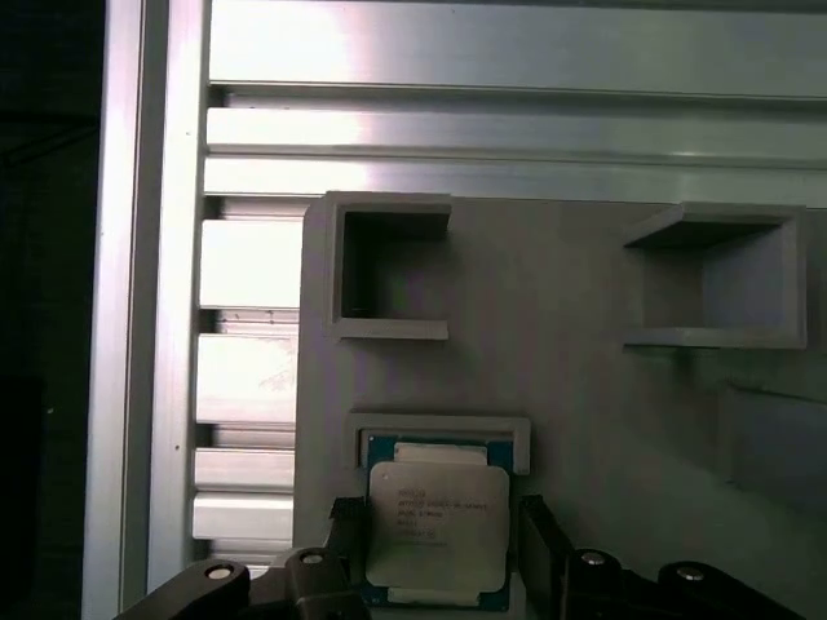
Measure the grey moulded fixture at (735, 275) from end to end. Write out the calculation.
Real size: about 4.8 cm
Opposite edges: (637, 275), (805, 275)
Size in pixels = 805 - 637 = 168 px
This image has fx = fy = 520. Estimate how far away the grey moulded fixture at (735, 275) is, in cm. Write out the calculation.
Depth = focal length * real size / size in pixels = 520 * 4.8 / 168 = 14.9 cm
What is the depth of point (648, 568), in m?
0.170
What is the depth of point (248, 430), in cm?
18.0
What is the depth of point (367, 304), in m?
0.171
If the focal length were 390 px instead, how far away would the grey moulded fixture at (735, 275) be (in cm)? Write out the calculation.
Depth = focal length * real size / size in pixels = 390 * 4.8 / 168 = 11.1 cm
